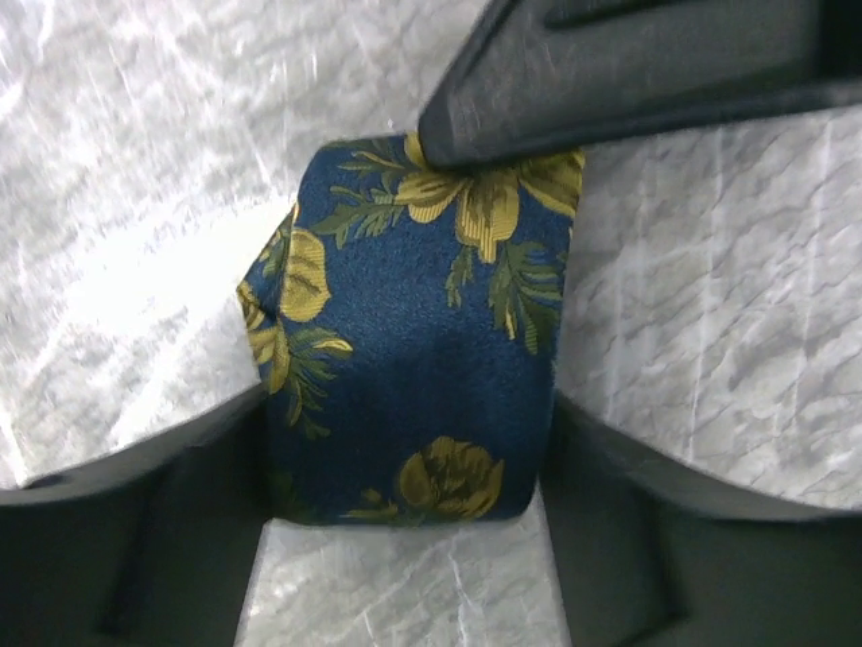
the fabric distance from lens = 11.0 centimeters
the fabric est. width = 7.1 centimeters
